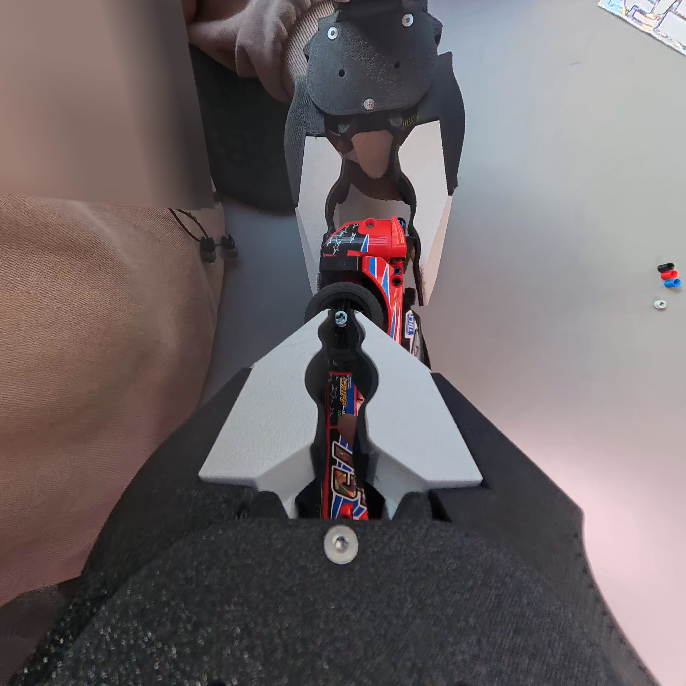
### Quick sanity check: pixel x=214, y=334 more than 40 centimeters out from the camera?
no

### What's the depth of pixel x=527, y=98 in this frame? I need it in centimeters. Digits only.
28.0

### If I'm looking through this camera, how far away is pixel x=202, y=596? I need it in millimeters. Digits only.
44

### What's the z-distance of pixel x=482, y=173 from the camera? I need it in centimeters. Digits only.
28.1

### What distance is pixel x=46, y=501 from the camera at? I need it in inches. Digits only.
6.3

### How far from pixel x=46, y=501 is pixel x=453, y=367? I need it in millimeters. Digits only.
305

